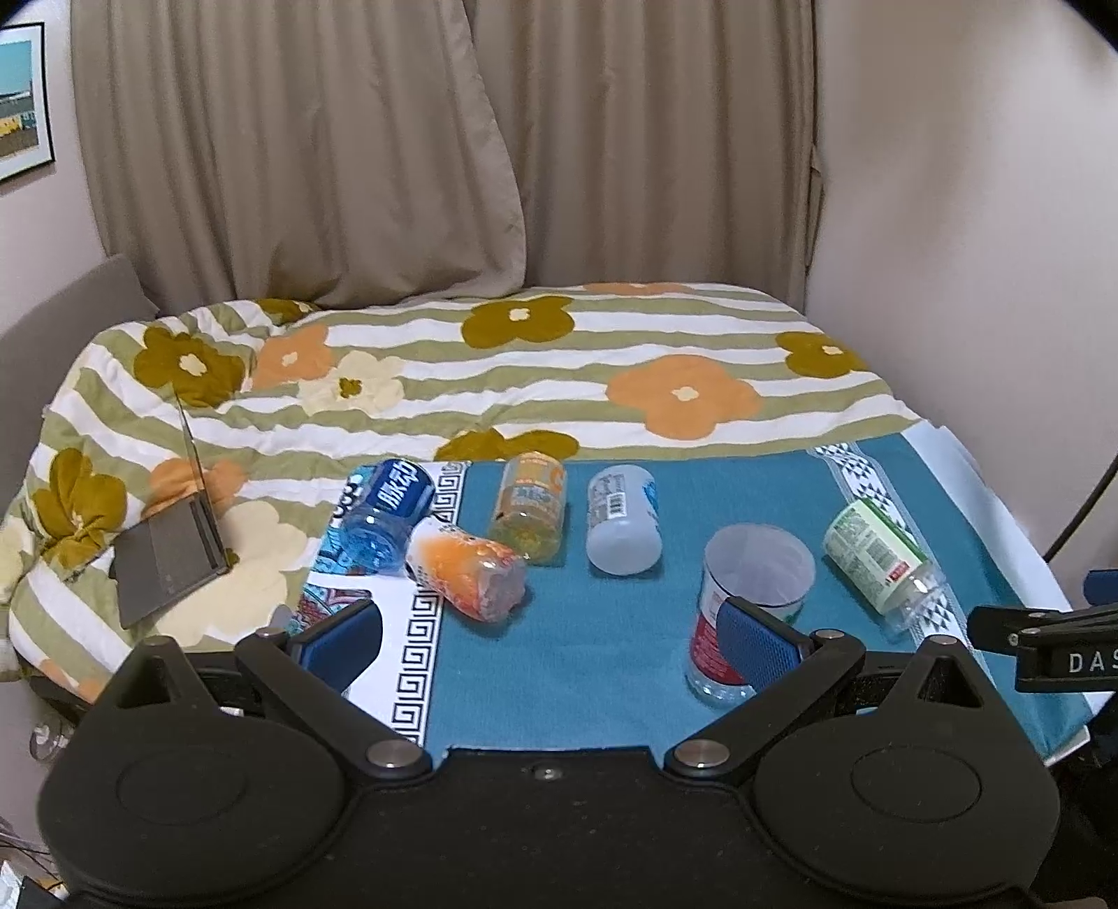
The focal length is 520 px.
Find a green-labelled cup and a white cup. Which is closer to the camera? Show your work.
Green-labelled cup: at (877, 552), depth ≈ 34.5 cm
White cup: at (623, 517), depth ≈ 38.3 cm
Depths: 34.5 < 38.3
Closer to the camera: green-labelled cup
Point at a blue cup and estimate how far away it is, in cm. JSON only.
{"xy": [385, 515], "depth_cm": 40.0}
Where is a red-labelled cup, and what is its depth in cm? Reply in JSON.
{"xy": [757, 563], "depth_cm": 26.3}
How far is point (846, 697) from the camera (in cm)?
8.5
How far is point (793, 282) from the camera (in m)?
1.374
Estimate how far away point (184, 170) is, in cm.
100.3
